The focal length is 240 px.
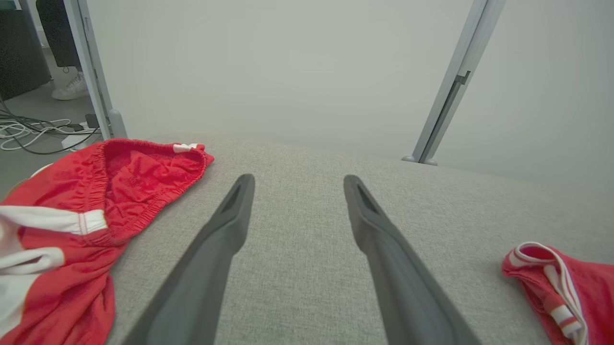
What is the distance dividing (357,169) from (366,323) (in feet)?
0.748

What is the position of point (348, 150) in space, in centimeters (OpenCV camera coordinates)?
(13.2, -5.0, 72.0)

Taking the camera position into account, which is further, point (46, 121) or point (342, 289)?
point (46, 121)

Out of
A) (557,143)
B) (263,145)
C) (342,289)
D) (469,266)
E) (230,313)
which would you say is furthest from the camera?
(557,143)

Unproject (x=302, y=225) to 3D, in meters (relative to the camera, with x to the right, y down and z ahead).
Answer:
(-0.002, 0.063, 0.247)

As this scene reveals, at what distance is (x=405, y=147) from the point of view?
69.9cm

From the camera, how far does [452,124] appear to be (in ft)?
2.137

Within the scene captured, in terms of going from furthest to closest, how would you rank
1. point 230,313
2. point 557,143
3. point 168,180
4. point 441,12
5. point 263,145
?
point 557,143 → point 441,12 → point 263,145 → point 168,180 → point 230,313

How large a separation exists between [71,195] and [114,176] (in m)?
0.040

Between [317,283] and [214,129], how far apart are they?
654 millimetres

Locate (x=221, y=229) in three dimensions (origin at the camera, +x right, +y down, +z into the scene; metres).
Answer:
(-0.027, 0.020, 0.075)

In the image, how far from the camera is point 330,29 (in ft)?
1.856

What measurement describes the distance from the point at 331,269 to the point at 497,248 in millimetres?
188

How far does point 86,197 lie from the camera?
0.223 meters

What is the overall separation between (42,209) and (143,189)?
97 millimetres

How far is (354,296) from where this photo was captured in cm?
18.9

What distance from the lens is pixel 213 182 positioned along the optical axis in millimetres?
295

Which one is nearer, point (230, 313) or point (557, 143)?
point (230, 313)

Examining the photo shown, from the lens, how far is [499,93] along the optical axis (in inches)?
23.31

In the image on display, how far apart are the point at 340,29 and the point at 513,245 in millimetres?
544

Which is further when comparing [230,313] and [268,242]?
[268,242]

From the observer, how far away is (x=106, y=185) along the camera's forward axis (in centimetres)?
24.0

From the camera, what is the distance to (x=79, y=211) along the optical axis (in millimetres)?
209
